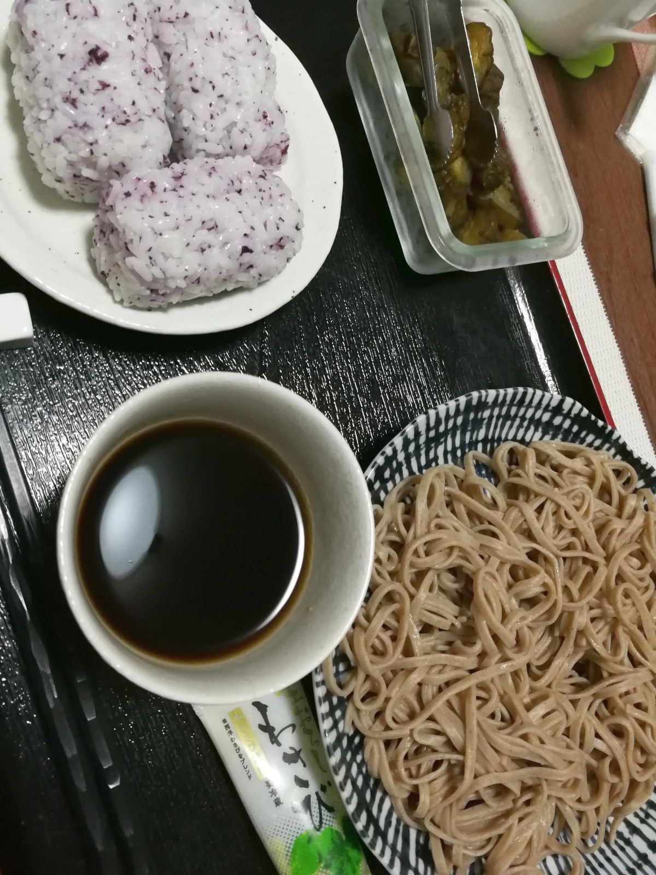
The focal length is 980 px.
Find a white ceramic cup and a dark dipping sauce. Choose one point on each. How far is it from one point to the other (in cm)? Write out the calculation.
White ceramic cup: at (327, 520), depth ≈ 27.8 cm
Dark dipping sauce: at (192, 541), depth ≈ 28.4 cm
Gap across the image ≈ 4.0 cm
Depth gap = 28.4 - 27.8 = 0.6 cm
Distance = √(gap across the image² + depth gap²) = √(4.0² + 0.6²) = 4.0 cm
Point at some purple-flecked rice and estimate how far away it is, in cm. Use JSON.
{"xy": [193, 231], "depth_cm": 29.0}
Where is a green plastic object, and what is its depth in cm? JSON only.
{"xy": [578, 63], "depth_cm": 40.8}
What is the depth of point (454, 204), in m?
0.342
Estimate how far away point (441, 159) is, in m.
0.339
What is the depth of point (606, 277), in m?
0.417
